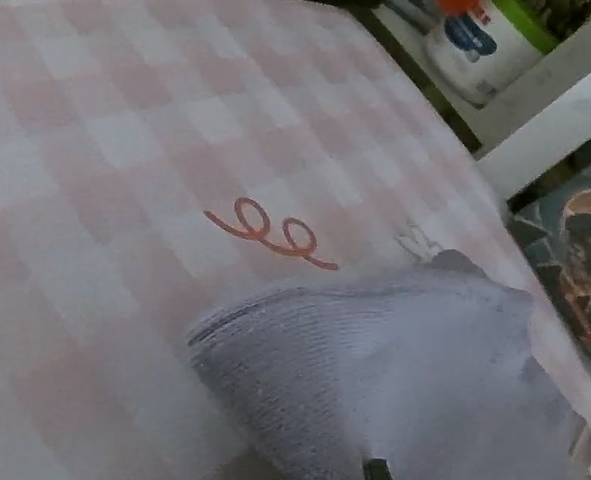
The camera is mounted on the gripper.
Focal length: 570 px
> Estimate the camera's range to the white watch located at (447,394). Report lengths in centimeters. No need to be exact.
Not visible.
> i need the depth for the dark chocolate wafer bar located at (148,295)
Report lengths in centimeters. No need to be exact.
No dark chocolate wafer bar in this image.
> Could you estimate how far point (23,28) is from the camera? Report lengths in centimeters. No need to be exact.
22 cm.
